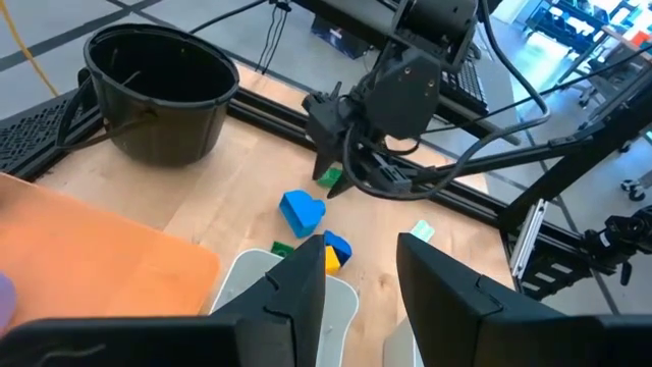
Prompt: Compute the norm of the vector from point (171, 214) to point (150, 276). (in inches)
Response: 3.5

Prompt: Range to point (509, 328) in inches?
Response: 1.9

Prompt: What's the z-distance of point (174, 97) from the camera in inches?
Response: 20.6

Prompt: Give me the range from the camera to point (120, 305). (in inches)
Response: 13.3

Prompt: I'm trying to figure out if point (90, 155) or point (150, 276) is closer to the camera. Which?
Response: point (150, 276)

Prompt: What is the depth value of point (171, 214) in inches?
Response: 16.8

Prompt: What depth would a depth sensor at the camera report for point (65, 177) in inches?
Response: 15.9

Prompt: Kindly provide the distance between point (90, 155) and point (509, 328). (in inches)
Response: 20.6

